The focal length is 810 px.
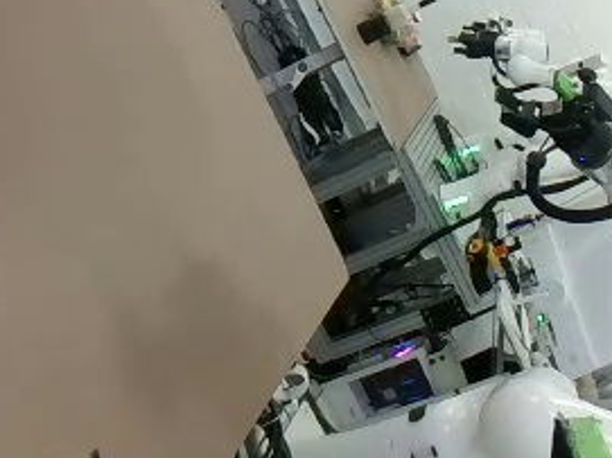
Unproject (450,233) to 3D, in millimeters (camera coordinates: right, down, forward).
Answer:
(445, 14, 2487)

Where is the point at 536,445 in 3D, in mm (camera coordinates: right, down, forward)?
(274, 258, 924)

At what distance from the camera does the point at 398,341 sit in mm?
2890

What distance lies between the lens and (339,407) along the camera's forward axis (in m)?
2.813

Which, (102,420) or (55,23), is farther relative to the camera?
(55,23)

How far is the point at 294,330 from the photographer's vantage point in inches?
38.49

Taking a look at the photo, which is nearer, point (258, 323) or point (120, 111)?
point (120, 111)

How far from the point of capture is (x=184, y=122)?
932 millimetres

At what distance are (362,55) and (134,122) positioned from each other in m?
1.770

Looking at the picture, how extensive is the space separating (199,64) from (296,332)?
362 millimetres

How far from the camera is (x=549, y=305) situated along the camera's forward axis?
2.686m

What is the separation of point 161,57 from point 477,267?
6.688 feet

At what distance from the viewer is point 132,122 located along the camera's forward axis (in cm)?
82.4

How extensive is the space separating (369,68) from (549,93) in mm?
1450

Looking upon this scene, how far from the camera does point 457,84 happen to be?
3.945 meters

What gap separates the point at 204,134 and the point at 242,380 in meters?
0.309

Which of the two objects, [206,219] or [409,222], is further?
[409,222]

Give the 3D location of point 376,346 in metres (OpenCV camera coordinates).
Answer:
(0.253, 0.425, 2.921)

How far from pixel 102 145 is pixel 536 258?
90.14 inches

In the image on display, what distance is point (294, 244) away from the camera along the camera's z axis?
1.076 meters

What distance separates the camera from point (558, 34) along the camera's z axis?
12.905 feet

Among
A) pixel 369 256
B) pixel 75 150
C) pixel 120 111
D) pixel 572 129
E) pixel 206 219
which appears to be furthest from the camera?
pixel 369 256

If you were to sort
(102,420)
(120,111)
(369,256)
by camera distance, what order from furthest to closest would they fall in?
(369,256)
(120,111)
(102,420)
